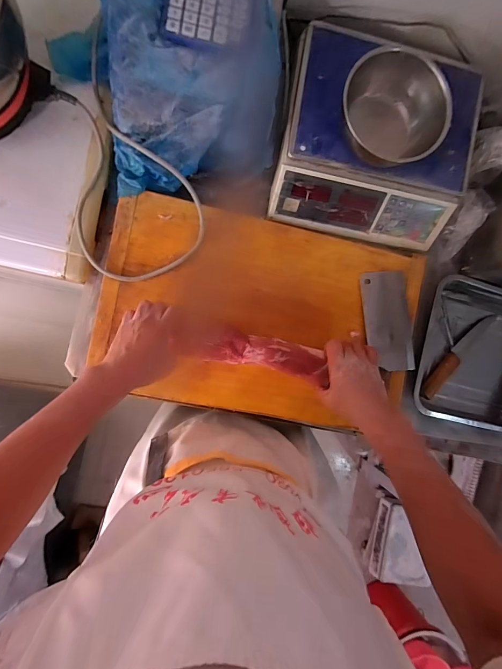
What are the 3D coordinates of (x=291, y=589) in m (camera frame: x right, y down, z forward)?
(0.026, 0.164, 0.213)

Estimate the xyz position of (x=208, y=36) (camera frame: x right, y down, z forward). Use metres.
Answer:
(-0.059, -0.416, 0.458)

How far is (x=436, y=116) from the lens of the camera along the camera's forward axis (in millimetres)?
496

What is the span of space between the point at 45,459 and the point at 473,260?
2.633 feet

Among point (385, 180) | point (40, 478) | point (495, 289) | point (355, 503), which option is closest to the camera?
point (40, 478)

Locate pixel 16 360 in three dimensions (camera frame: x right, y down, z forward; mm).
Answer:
(-1058, 116, 1490)

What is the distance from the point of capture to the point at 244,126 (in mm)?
523

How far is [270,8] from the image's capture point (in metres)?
0.474

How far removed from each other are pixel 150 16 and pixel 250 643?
653mm

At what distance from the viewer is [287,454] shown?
23.59 inches

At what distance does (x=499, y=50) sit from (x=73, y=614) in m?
0.953

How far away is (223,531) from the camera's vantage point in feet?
0.815

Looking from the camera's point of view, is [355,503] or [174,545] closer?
[174,545]

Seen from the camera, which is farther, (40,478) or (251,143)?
(251,143)

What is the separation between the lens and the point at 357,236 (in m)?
0.650

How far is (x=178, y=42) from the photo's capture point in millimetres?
458

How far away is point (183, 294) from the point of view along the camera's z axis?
0.603 m

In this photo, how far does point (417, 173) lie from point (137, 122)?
47.0 cm

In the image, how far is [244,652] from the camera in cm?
16.0

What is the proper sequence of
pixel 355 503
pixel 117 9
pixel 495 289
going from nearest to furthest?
pixel 117 9 < pixel 495 289 < pixel 355 503

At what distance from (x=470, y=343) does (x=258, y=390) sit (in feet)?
1.554

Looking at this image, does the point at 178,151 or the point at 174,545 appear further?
the point at 178,151

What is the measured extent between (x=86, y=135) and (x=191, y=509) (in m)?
0.637
